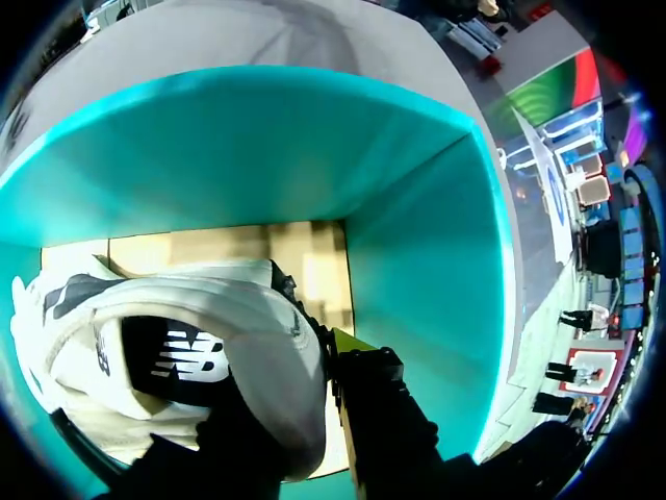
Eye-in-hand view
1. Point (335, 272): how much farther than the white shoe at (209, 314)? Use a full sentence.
The depth gap between the white shoe at (209, 314) and the farther point (335, 272) is 10.4cm.
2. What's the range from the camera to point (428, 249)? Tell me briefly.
Looking through the camera, point (428, 249) is about 9.3cm away.
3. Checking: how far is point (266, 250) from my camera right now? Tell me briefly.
From the lens, point (266, 250) is about 16.6cm away.
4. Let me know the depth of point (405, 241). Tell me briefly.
Point (405, 241) lies at roughly 11.0cm from the camera.
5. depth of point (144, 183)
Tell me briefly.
The image puts point (144, 183) at a depth of 6.6cm.
